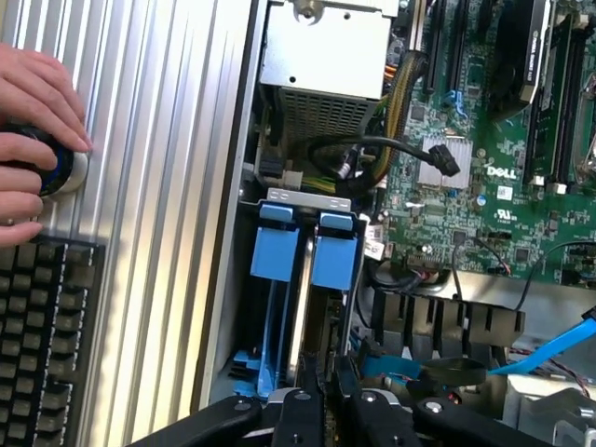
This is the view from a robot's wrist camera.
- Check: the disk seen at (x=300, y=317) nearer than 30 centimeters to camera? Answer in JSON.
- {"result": true}
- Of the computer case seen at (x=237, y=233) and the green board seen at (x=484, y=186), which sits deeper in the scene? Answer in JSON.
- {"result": "green board"}
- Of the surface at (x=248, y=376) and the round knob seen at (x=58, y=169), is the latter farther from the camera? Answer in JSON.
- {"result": true}
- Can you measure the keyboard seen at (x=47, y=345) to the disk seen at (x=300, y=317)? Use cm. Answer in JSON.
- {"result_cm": 26.1}
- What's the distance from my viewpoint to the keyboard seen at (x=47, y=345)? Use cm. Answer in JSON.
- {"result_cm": 32.2}
